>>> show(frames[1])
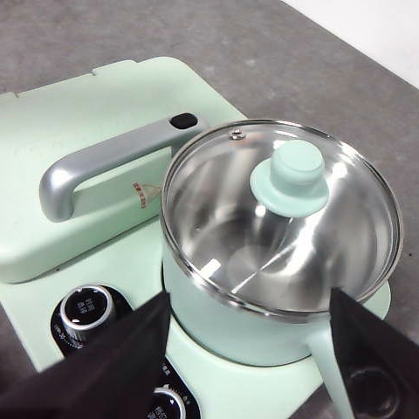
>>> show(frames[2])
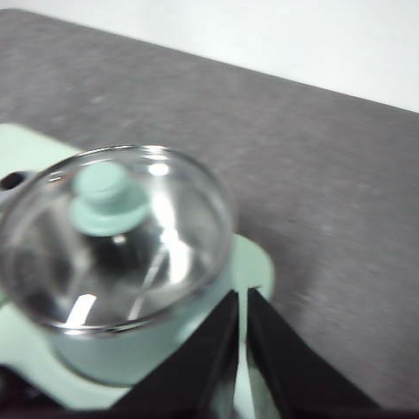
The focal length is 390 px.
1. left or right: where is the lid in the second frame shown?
left
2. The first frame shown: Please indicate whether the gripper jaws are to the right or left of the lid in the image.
left
